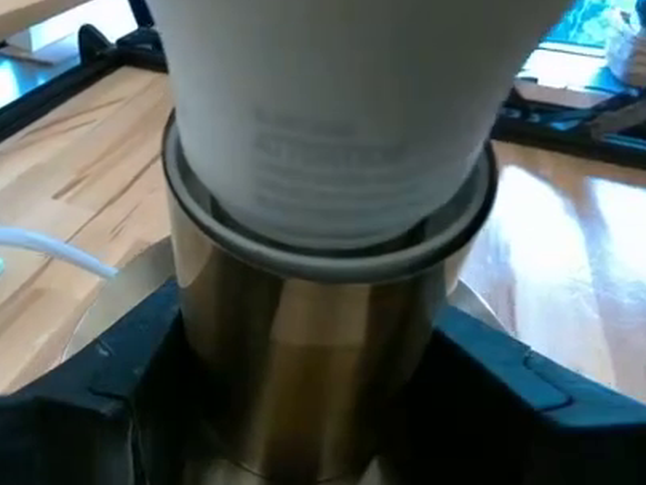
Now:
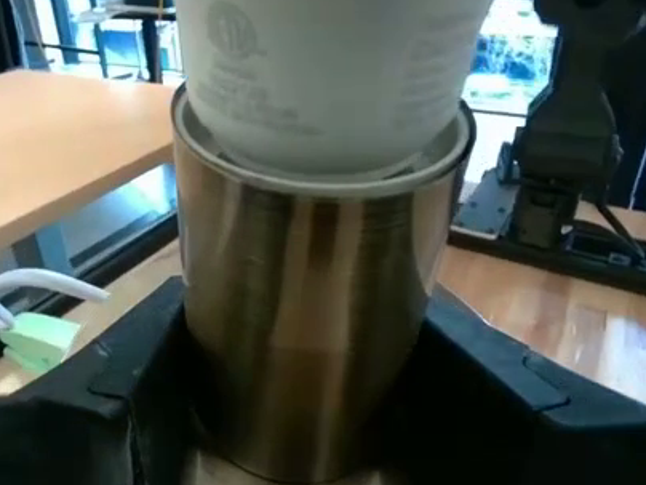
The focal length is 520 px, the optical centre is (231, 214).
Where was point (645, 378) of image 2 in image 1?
[541, 214]
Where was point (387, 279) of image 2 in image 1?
on the gripper
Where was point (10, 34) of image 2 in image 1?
out of view
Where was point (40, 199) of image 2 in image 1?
out of view
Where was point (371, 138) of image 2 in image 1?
moved
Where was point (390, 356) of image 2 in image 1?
on the gripper
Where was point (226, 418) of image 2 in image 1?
on the gripper
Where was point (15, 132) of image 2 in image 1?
out of view
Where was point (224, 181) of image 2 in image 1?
moved
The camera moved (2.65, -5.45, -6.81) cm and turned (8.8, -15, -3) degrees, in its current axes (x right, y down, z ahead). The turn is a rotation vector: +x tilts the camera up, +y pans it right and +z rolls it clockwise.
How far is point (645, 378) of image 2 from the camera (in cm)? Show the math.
Same point in image 1: (541, 214)
Lens distortion: small
Corrected for the turn = (541, 214) rotated by (-8.8, 15, 3) degrees = (771, 329)
Parallax in x = 771 - 645 = 126 px
Pixels from centre = 771 - 231 = 540 px
Depth = (focal length × move right - pixels from centre × move ahead) / parallax = (520 × 2.65 - 540 × (-6.81)) / 126 = (1378 - (-3677.4)) / 126 = 5055.4 / 126 = 40.1 cm
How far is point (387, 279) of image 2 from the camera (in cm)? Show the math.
Same point in image 1: it moves with the camera, so can't triangulate
Depth by eye ≈ 6.5 cm
